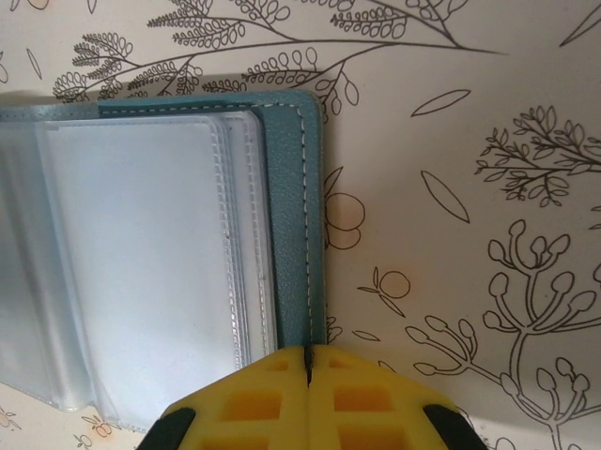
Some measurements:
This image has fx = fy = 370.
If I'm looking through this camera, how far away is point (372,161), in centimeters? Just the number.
7.8

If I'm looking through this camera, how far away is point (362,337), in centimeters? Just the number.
9.1

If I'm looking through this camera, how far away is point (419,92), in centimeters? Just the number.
7.1

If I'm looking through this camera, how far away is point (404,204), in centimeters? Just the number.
7.8

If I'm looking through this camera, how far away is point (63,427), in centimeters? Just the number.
14.9

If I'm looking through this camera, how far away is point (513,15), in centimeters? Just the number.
6.3

